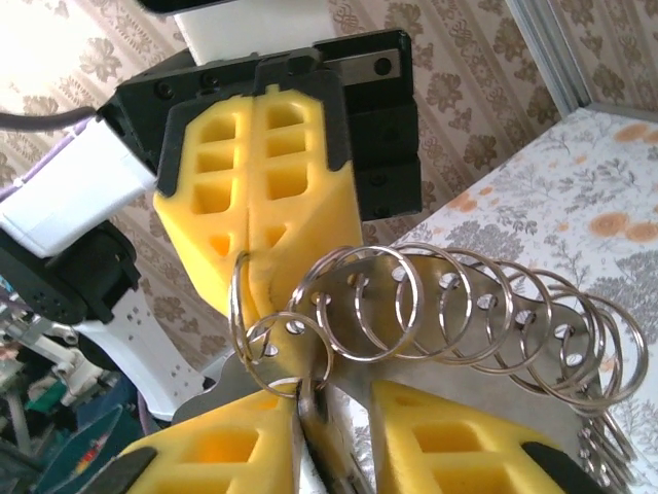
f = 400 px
From the lens, the point at (108,51) is about 648 mm away.
The image puts the point at (342,117) at a depth of 105 mm.
In the real scene, the point at (123,293) and the point at (108,51) are separated by 449 mm, point to point.
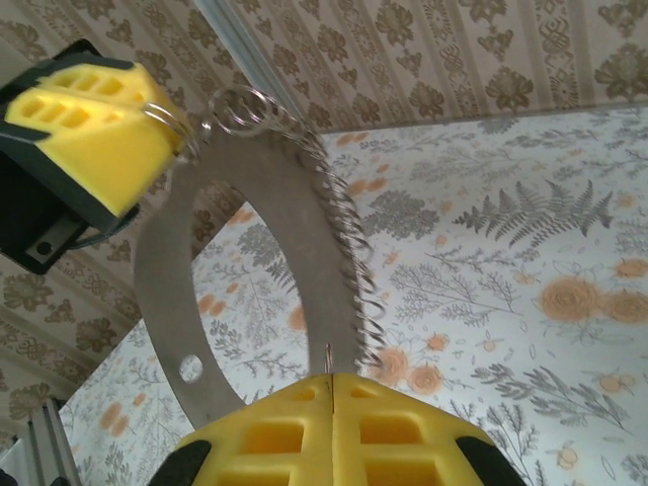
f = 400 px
From the lens, the point at (173,119) is about 140 mm away.
The image puts the point at (249,322) at a depth of 547 mm.
In the real scene, the point at (249,322) and the point at (453,249) are separated by 288 mm, point to point.
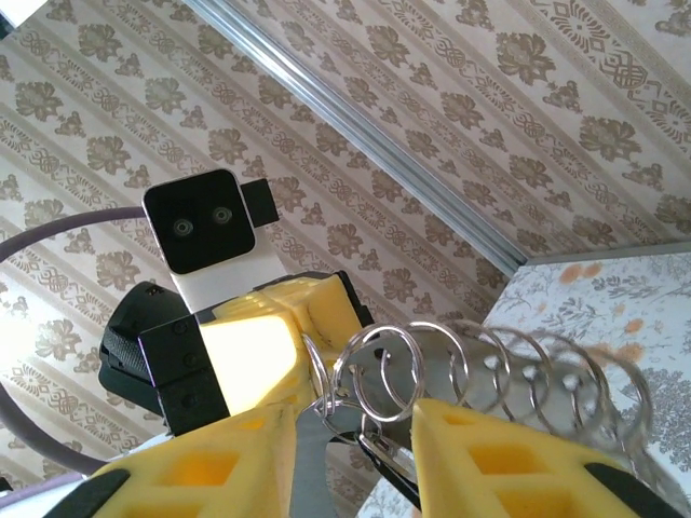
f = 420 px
From the lens, the point at (540,44) is about 435 mm away.
The image puts the point at (29,93) at a depth of 685 mm.
In the real scene, the point at (197,309) and the point at (540,44) are separated by 437 mm, point to point.
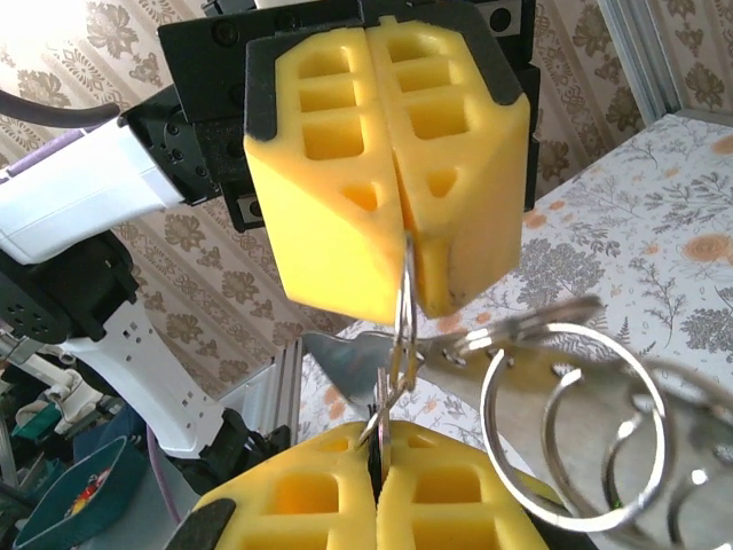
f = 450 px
From the lens, the point at (370,447) is about 79 mm away.
The image puts the point at (17,213) at a depth of 300 mm.
In the real scene, the point at (384,83) and the point at (182,134) are separated by 165 mm, point to point.
